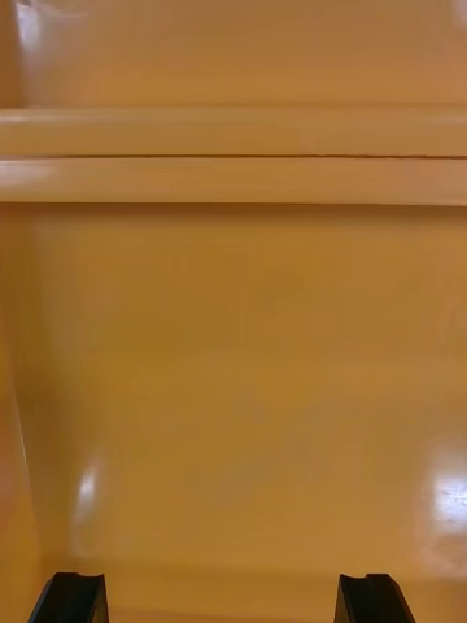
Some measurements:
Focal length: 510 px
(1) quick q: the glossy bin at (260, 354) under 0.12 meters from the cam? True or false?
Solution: false
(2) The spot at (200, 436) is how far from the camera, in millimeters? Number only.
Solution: 282
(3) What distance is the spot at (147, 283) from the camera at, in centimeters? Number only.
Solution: 25.7
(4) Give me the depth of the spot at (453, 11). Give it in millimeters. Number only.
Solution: 218
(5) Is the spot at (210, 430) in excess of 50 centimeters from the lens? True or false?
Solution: false
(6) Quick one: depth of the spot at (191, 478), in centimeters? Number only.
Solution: 29.1
